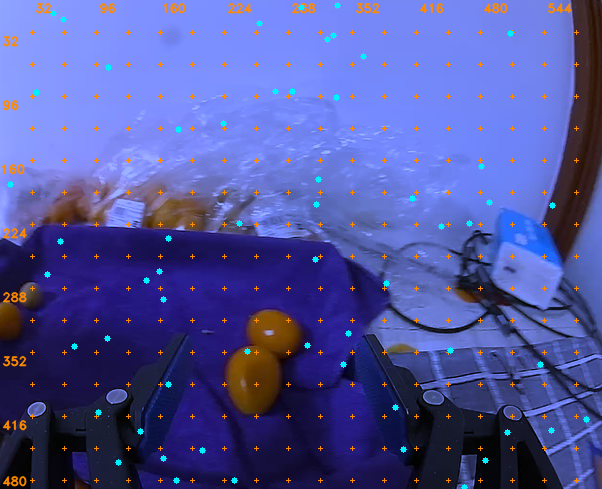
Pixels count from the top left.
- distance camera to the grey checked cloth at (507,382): 17.4 cm
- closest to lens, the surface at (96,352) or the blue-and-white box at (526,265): the surface at (96,352)
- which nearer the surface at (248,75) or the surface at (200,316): the surface at (200,316)
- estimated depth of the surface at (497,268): 27.8 cm
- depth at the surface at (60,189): 29.2 cm
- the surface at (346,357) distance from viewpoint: 16.0 cm
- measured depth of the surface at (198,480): 10.8 cm
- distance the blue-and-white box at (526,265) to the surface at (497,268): 3.8 cm
